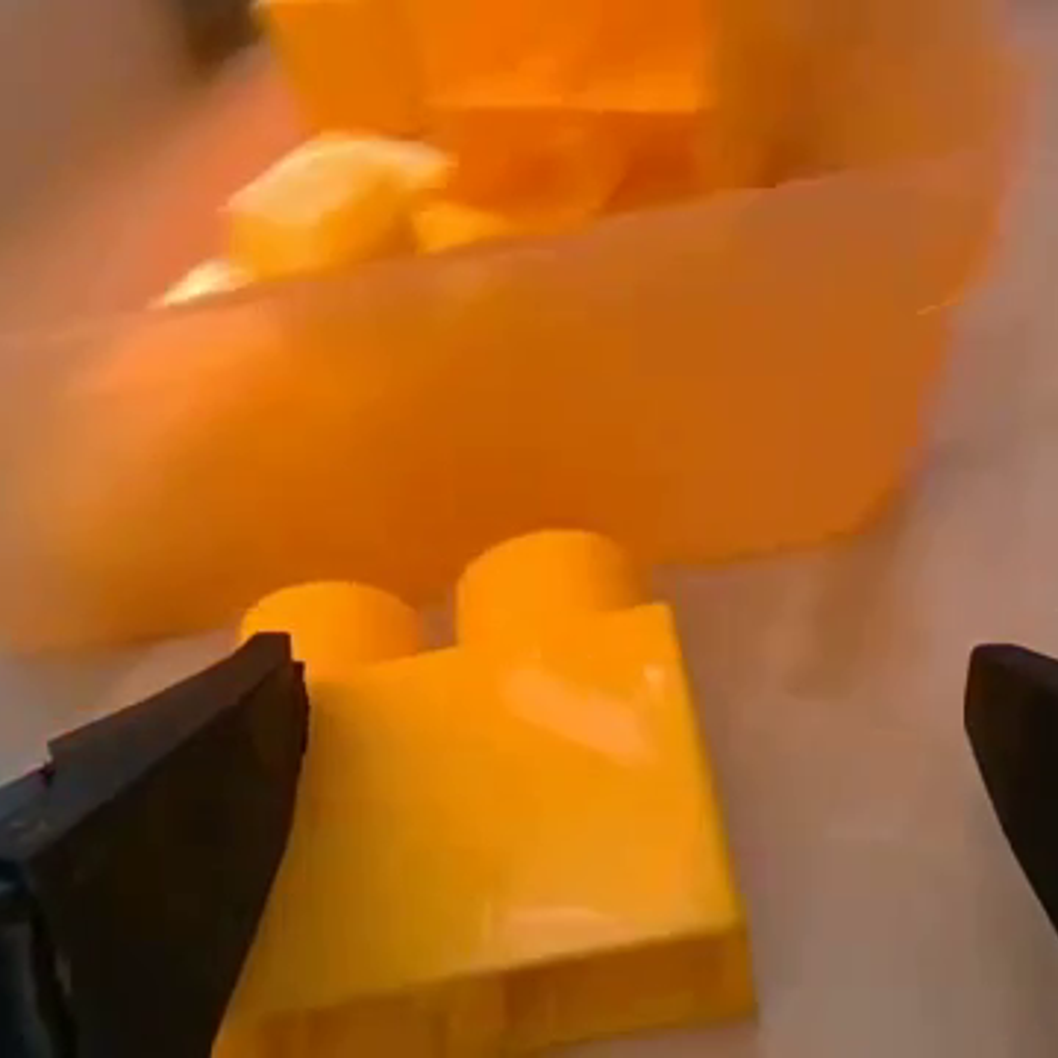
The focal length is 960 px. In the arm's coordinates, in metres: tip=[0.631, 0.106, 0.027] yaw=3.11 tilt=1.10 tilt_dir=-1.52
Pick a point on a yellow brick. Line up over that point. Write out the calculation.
Yellow brick: at (480, 809)
Spot straight below the gripper: (636, 704)
Error right in the picture ≈ -0.018 m
Error up in the picture ≈ -0.013 m
Picture right, in the arm's axes = (cos(yaw), sin(yaw)) = (cos(3.11), sin(3.11)) = (-1.000, 0.032)
Picture up, in the arm's axes = (-sin(yaw), cos(yaw)) = (-0.032, -1.000)
Move = error right × picture right + error up × picture up = -0.018 × (-1.000, 0.032) + (-0.013) × (-0.032, -1.000) = (0.018, 0.012) m
New position = tip + move = (0.631, 0.106) + (0.018, 0.012) = (0.649, 0.118) m
Distance to move = √(0.018² + 0.012²) = 0.022 m
Lined up before the move (within 0.02 m)? 0.022 ≥ 0.02, so no
